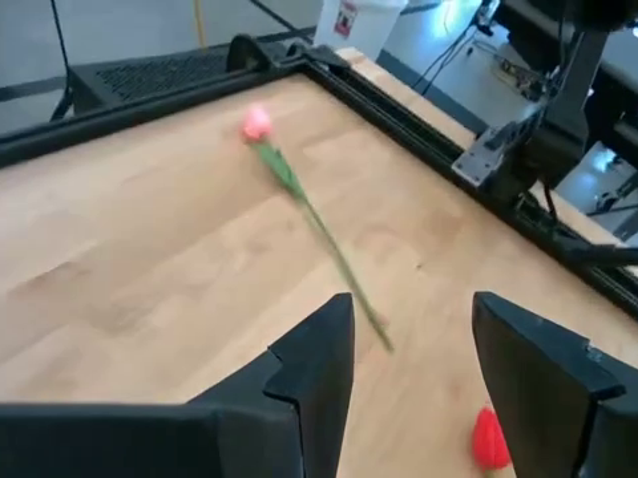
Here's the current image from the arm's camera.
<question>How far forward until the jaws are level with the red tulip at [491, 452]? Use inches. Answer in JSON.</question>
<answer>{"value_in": 7.2}</answer>
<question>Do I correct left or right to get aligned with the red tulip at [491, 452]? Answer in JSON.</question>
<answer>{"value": "right"}</answer>
